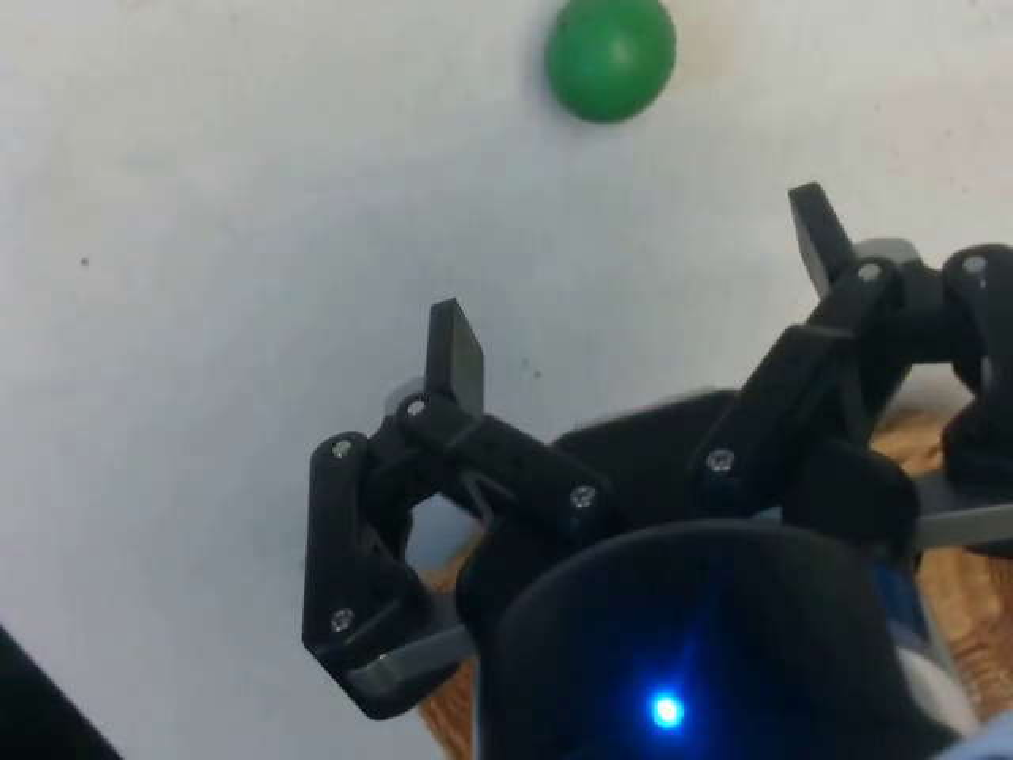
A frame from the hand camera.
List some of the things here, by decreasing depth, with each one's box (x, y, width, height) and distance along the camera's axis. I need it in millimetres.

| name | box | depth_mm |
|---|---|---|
| brown wicker basket | [419, 415, 594, 345] | 470 |
| green ball | [546, 0, 130, 122] | 305 |

